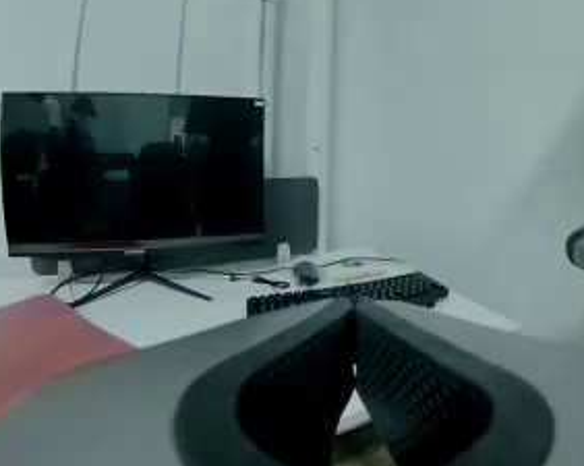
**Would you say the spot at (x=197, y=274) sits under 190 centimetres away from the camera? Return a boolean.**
True

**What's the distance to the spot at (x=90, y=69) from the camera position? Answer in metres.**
Around 0.761 metres.

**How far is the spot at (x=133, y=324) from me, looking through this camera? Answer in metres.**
Depth: 0.640 metres.

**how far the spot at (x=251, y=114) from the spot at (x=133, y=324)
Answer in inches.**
approx 20.9 inches

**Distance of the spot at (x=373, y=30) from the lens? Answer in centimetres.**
It's roughly 92.5 centimetres from the lens.

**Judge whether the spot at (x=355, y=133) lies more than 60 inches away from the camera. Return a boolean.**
False

